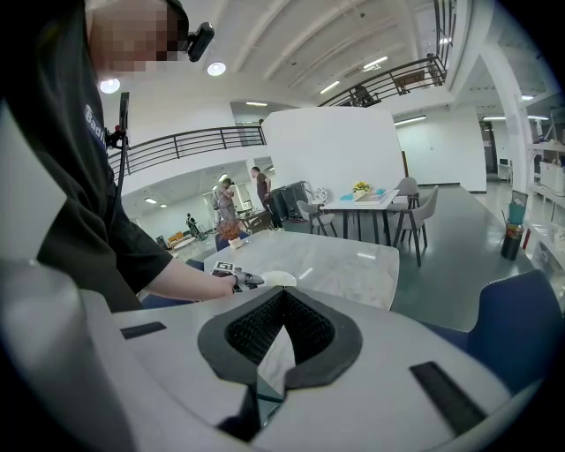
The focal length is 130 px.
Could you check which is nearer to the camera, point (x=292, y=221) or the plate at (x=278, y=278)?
Going with the plate at (x=278, y=278).

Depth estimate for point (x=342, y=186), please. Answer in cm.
Around 306.0 cm.

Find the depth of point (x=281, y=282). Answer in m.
0.483 m.

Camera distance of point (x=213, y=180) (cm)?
I'd estimate 538.9 cm.

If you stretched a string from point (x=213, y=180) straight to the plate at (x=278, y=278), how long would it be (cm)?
Straight line: 617.1 cm.

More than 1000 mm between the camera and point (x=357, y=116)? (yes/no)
yes

